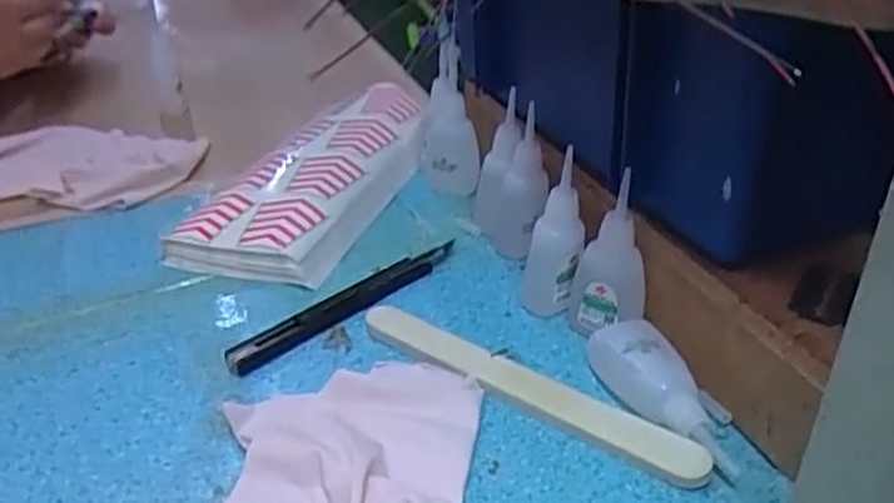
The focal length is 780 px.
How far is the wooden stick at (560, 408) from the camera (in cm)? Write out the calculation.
Edge pixels: (371, 308), (710, 475)
Physical size ≈ 17.1 cm
Apparent size = √((710 − 371)² + (475 − 308)²) = 378 px
Depth = focal length × physical size ÷ apparent size = 780 × 17.1 ÷ 378 = 35.3 cm
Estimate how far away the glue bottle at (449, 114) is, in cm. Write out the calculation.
Edge pixels: (452, 33), (452, 194)
Physical size ≈ 10.6 cm
Apparent size = 194 − 33 = 161 px
Depth = focal length × physical size ÷ apparent size = 780 × 10.6 ÷ 161 = 51.4 cm
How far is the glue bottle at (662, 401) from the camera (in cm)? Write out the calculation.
Edge pixels: (594, 331), (738, 475)
Physical size ≈ 8.8 cm
Apparent size = √((738 − 594)² + (475 − 331)²) = 204 px
Depth = focal length × physical size ÷ apparent size = 780 × 8.8 ÷ 204 = 33.6 cm
